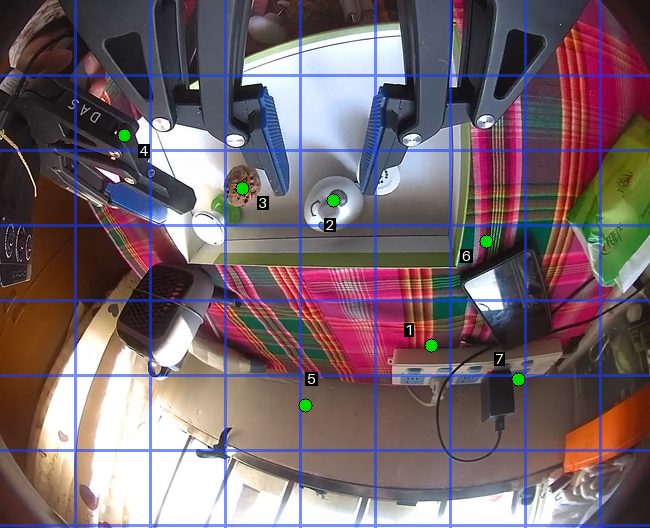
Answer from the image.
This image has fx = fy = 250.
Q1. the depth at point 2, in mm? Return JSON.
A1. {"result_mm": 161}

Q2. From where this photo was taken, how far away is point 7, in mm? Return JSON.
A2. {"result_mm": 314}

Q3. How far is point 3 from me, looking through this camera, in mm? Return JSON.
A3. {"result_mm": 167}

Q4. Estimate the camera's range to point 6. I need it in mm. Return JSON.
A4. {"result_mm": 169}

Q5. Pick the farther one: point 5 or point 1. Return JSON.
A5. {"result": "point 5"}

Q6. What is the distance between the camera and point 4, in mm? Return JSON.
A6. {"result_mm": 77}

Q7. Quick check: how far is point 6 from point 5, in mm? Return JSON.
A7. {"result_mm": 440}

